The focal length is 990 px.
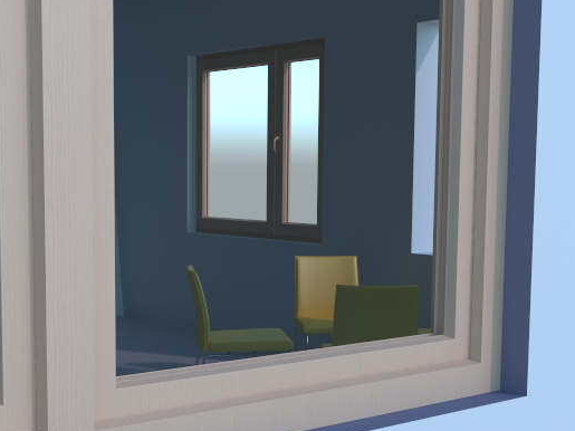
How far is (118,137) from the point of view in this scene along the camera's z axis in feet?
26.1

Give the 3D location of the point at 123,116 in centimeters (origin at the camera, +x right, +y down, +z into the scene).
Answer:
(-129, -77, 791)

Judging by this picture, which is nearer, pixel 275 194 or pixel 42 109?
pixel 42 109

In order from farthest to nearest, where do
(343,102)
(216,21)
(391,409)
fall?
1. (216,21)
2. (343,102)
3. (391,409)

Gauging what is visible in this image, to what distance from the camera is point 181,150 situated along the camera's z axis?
287 inches

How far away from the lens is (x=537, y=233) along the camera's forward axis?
74.7 inches

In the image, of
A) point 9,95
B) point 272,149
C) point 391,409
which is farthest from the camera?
point 272,149

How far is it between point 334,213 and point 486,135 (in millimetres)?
4121

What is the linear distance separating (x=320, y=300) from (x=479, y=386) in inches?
137

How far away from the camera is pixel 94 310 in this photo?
4.59ft

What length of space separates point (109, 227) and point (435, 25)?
173 inches

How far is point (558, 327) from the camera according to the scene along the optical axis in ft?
6.43

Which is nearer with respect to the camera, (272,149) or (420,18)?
(420,18)

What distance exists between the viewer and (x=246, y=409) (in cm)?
155

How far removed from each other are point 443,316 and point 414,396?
0.65ft

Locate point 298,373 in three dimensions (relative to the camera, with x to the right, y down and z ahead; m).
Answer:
(0.02, 0.26, 1.65)

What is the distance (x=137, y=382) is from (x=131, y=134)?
21.3ft

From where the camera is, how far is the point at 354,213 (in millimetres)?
5878

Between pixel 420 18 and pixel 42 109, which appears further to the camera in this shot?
pixel 420 18

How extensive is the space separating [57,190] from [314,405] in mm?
582

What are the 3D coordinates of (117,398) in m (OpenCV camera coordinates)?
(-0.25, 0.26, 1.43)

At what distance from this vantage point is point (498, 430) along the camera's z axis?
185cm

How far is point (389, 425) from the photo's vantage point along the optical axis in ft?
5.45
